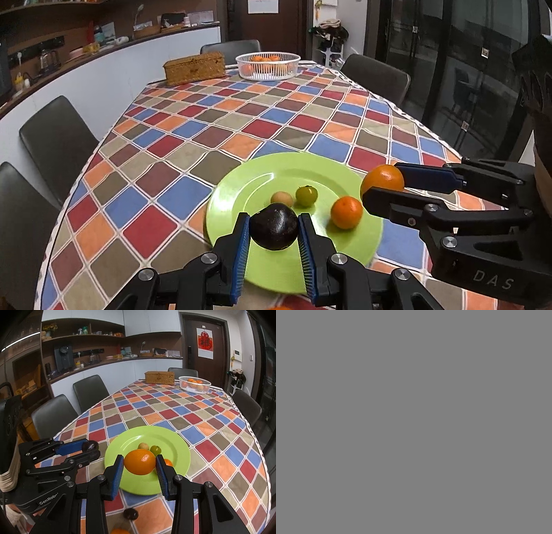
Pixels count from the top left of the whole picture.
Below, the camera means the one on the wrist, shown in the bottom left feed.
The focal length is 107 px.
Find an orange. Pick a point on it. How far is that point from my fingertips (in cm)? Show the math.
Where the fingertips would meet: at (140, 457), depth ≈ 12.9 cm
Orange: at (139, 461), depth ≈ 11.5 cm
Forward = object depth − fingertip depth = 11.5 − 12.9 = -1.4 cm
Right of the fingertips ≈ -0.1 cm
Down from the fingertips ≈ 0.1 cm
Straight-line distance = √(forward² + right² + down²) = √((-1.4)² + (-0.1)² + 0.1²) = 1.4 cm
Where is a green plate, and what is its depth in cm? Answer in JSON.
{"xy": [172, 441], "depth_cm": 29.2}
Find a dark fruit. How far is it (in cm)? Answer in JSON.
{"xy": [130, 513], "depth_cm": 14.5}
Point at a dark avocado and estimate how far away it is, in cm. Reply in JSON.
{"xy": [90, 446], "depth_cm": 14.7}
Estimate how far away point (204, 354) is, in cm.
143.7
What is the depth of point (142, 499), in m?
0.18
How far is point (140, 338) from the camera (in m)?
1.57
